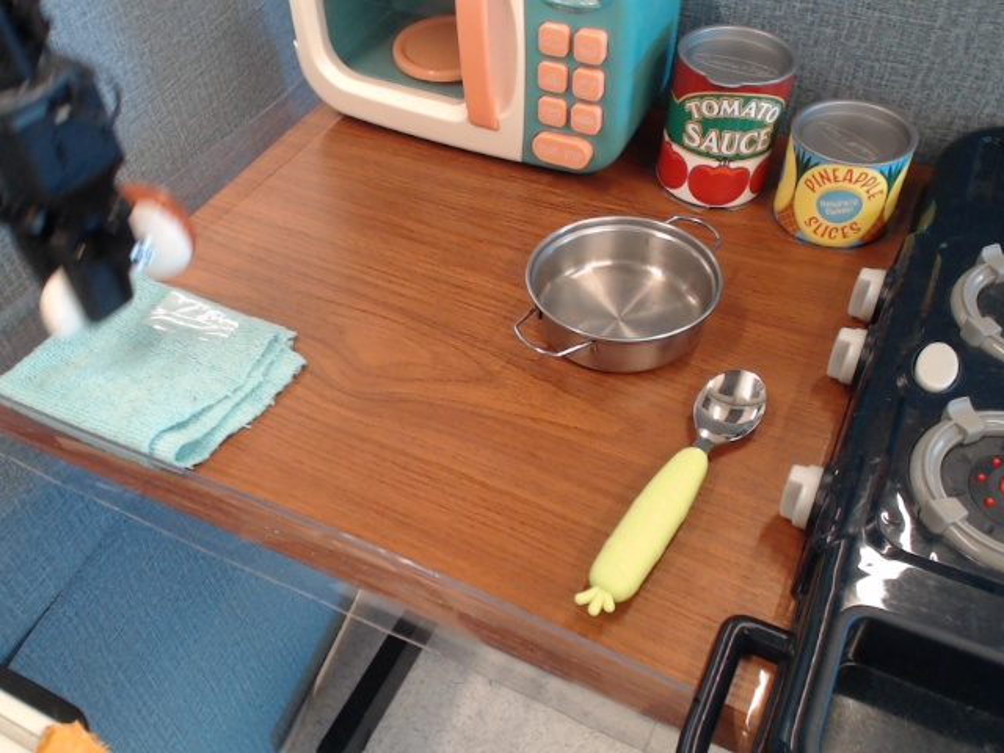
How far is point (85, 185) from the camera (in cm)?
41.1
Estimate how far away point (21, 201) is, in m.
0.406
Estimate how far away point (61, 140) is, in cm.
40.0
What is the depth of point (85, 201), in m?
0.401
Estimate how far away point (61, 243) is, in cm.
40.9
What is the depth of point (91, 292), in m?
0.428
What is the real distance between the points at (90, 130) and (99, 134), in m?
0.005
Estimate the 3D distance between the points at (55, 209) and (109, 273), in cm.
4.7
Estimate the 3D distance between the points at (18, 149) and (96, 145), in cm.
3.7
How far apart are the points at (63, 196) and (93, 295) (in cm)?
4.7
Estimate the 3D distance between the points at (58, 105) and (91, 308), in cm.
9.0
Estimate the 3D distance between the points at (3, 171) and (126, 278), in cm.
7.0
